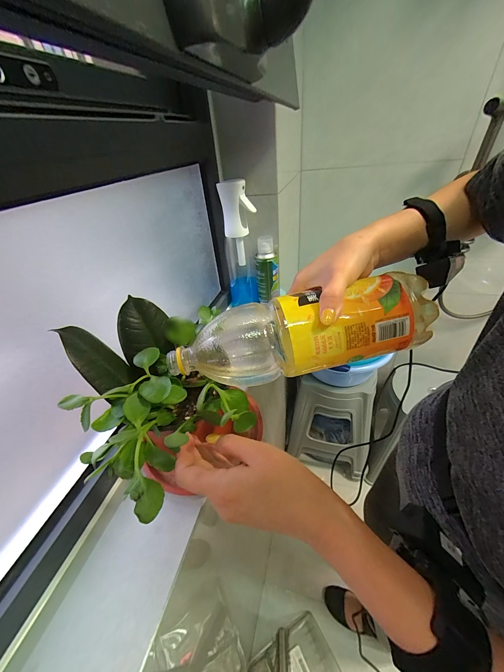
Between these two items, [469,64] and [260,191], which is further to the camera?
[469,64]

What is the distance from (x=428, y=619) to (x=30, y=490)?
22.14 inches

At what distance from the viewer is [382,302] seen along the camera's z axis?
0.25 metres

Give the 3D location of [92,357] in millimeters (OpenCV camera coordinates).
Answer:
(-154, 21, 248)

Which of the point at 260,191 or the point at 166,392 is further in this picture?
the point at 260,191

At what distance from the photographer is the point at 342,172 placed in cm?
78.4

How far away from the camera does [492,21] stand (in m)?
0.56

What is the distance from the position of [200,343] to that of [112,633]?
0.27m

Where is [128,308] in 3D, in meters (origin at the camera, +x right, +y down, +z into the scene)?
(-0.144, -0.032, 0.298)

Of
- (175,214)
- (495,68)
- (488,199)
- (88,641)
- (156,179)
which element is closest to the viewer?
(88,641)

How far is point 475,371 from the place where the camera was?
0.27m

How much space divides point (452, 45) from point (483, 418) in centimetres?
86.4

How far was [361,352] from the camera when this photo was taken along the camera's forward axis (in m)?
0.26

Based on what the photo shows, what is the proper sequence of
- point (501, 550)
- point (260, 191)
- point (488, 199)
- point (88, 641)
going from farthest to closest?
point (260, 191), point (488, 199), point (88, 641), point (501, 550)

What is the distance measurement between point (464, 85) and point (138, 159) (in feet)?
2.62

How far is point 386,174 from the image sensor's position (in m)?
0.75

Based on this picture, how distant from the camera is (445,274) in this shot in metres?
0.28

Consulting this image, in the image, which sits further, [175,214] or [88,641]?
[175,214]

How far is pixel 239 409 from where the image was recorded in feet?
0.86

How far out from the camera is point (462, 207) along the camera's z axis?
311 mm

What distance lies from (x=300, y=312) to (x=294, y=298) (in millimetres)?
19

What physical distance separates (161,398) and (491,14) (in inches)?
40.18

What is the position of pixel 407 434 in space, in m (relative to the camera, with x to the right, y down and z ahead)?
(0.230, 0.146, 0.380)
